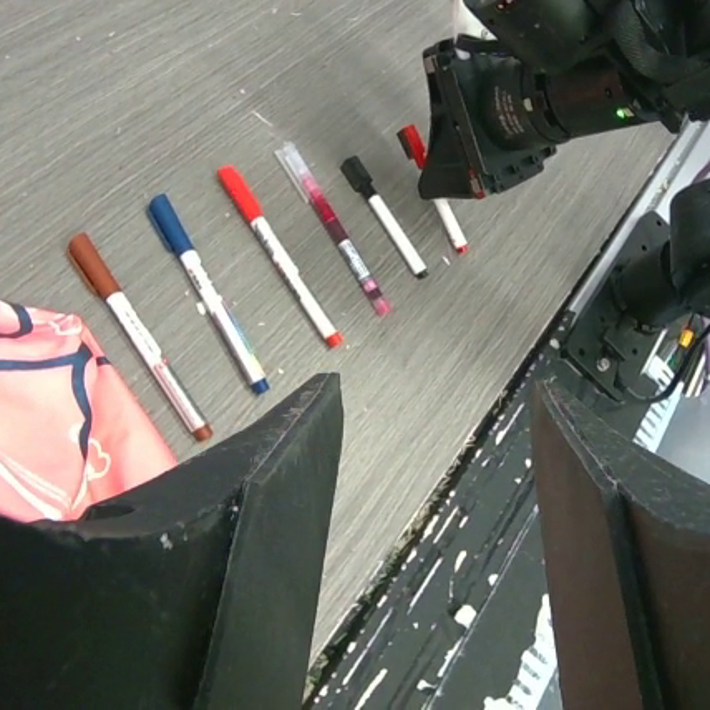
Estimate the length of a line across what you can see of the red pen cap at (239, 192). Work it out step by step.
Actual span ~ 4.2 cm
Edges: (223, 166), (256, 218)
Span in the image = sqrt((256 - 223)**2 + (218 - 166)**2) = 62 px
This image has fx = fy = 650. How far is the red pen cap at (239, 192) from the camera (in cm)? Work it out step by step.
Distance from the camera = focal length * actual span / span in the image = 650 * 4.2 / 62 = 44.0 cm
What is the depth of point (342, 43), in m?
0.532
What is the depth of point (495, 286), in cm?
51.8
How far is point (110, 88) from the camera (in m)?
0.427
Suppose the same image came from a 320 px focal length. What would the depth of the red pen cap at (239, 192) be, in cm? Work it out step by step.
Distance from the camera = focal length * actual span / span in the image = 320 * 4.2 / 62 = 21.7 cm
